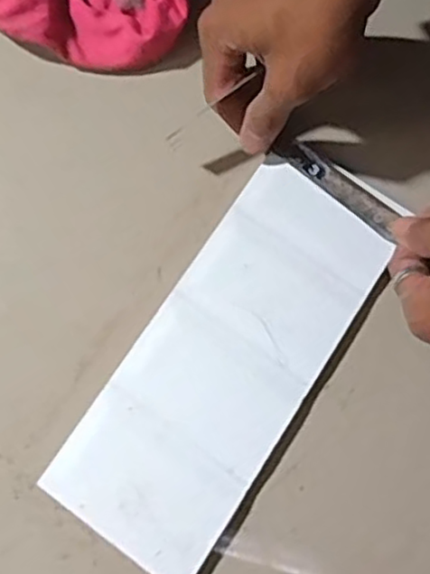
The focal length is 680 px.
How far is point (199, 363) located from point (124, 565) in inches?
4.37

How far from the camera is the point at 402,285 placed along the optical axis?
388 millimetres

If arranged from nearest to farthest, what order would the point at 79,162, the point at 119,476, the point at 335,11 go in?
the point at 335,11
the point at 119,476
the point at 79,162

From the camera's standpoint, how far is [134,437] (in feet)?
1.339

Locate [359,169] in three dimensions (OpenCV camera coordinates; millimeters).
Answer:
(94, -76, 433)

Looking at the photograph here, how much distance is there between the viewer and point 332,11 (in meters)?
0.333

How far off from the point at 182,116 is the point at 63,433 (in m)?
0.204

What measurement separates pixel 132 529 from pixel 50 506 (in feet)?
0.159

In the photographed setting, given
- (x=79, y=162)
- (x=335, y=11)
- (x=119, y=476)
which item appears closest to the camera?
(x=335, y=11)

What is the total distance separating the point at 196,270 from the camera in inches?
16.63

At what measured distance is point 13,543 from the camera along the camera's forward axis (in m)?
0.410

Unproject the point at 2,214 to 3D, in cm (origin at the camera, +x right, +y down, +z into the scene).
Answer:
(-13.7, -4.8, 44.8)

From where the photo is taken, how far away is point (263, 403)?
0.411 metres

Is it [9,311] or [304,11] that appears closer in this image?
[304,11]

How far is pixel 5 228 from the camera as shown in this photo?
0.446 meters

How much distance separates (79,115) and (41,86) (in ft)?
0.112

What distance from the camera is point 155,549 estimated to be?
1.311 ft

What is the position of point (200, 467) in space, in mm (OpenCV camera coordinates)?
(-7, 96, 405)

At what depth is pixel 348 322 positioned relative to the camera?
1.360ft

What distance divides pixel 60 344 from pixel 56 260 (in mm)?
53

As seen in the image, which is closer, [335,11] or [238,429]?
[335,11]

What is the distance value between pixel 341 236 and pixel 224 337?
95mm
